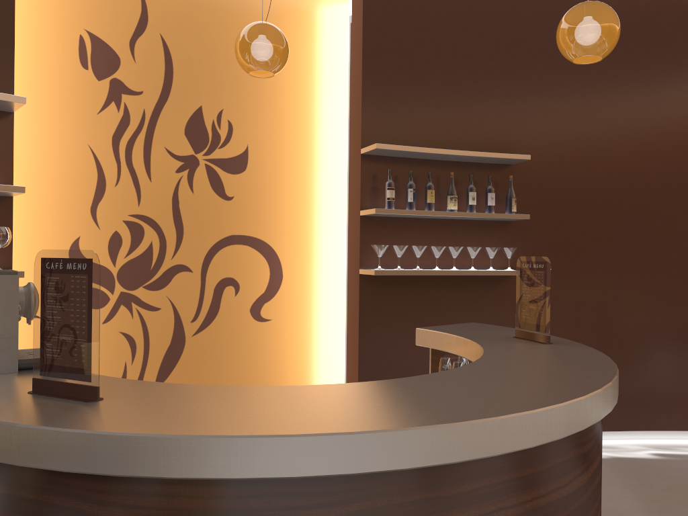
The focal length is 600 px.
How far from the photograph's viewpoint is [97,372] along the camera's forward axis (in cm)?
163

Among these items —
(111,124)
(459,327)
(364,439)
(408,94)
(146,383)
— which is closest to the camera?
(364,439)

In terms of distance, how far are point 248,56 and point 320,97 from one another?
186 cm

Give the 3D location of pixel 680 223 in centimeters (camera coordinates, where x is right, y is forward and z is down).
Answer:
(276, 488, -28)

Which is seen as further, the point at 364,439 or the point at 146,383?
the point at 146,383

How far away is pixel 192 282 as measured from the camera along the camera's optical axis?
444cm

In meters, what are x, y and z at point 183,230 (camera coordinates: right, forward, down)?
(-1.19, 4.41, -0.20)

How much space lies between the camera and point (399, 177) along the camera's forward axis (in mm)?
4418

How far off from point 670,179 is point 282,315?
11.0 feet

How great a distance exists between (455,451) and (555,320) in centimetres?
362

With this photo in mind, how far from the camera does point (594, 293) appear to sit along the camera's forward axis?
4.83m

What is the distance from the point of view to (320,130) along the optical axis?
4.99 m

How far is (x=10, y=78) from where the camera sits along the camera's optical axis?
10.3 ft

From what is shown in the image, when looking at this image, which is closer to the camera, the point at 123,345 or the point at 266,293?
the point at 123,345

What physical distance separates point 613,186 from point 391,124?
1943 mm

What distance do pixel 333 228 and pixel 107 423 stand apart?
3.73 metres

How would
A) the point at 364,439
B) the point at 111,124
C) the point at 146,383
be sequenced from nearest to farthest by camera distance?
the point at 364,439 → the point at 146,383 → the point at 111,124

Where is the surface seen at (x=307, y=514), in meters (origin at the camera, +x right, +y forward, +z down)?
(-0.09, 1.41, 0.60)

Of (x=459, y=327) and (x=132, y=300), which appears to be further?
(x=132, y=300)

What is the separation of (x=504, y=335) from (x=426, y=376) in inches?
48.1

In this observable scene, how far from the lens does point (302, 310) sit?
4918 millimetres

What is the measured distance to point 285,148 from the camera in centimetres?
483

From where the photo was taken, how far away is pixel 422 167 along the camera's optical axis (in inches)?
177
